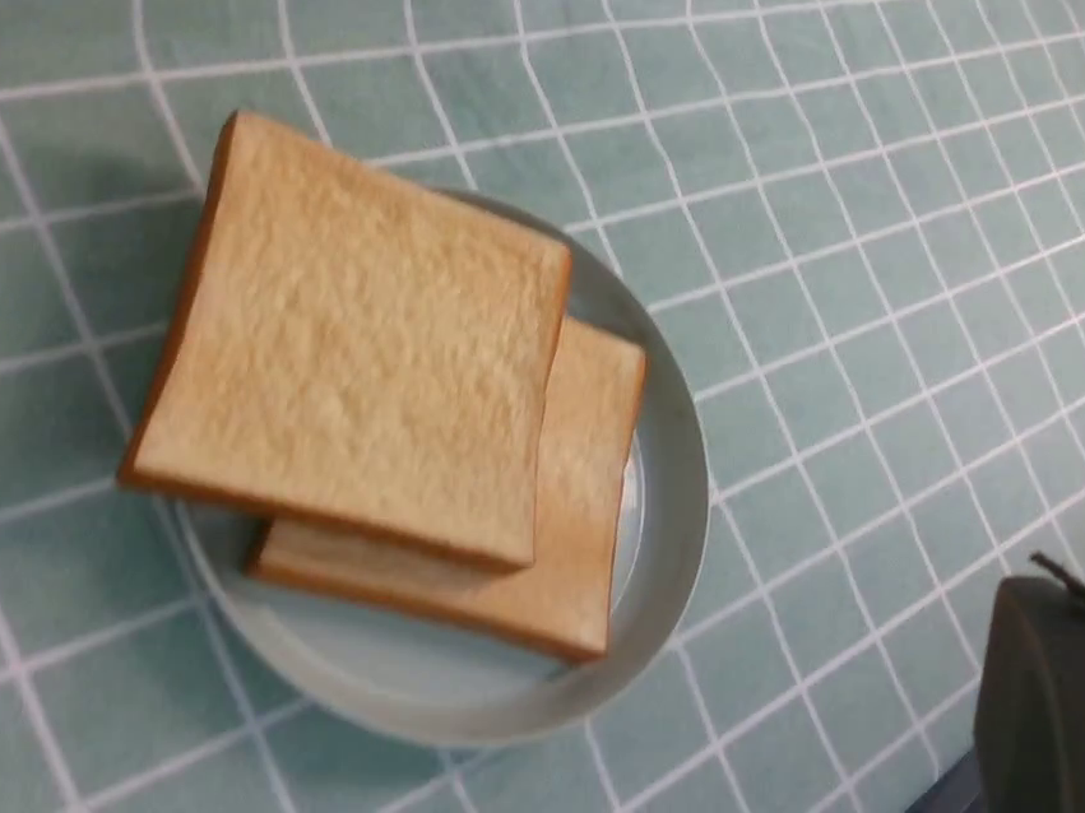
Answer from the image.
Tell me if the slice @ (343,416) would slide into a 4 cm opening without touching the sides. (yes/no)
no
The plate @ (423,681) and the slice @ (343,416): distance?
approx. 8.6 cm
